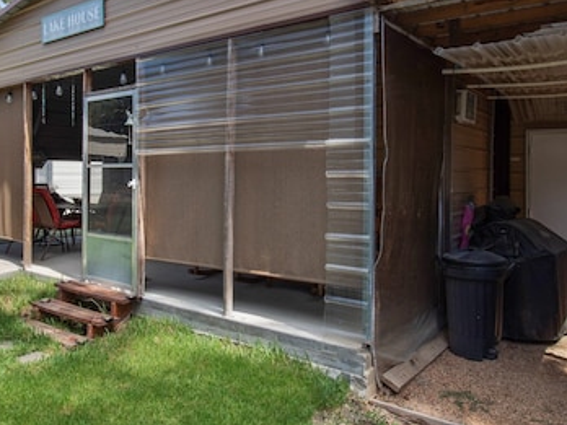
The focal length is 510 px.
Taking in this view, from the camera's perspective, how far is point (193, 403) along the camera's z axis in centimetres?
322

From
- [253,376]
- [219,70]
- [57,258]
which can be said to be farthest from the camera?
[57,258]

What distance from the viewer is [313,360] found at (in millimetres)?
3810

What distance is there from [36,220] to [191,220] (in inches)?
165

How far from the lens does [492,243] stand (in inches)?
199

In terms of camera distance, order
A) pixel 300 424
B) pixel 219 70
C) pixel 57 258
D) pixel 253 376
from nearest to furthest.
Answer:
pixel 300 424
pixel 253 376
pixel 219 70
pixel 57 258

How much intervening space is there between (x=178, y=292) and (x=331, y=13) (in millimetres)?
3126

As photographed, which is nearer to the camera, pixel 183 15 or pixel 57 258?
pixel 183 15

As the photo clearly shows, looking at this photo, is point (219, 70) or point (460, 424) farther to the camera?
point (219, 70)

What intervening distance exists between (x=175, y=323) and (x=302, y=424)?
1.97 meters

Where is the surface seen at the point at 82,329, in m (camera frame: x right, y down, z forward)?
(-1.89, 1.10, 4.68)

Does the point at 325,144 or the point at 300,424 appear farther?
the point at 325,144

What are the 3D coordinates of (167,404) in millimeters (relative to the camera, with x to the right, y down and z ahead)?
(-737, 1202, 3187)

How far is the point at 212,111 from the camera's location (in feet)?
14.3

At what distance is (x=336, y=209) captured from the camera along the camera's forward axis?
368cm

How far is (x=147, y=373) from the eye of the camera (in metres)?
3.65

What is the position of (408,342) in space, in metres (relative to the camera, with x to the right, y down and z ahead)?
(0.96, 1.02, 4.17)

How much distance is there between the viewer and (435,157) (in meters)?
4.64

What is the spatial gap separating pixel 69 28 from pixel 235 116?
8.88 ft

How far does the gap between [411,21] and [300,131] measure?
1126 mm

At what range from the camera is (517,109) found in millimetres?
6350

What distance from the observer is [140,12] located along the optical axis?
4821 mm

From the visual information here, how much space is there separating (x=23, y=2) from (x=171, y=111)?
2.99 metres
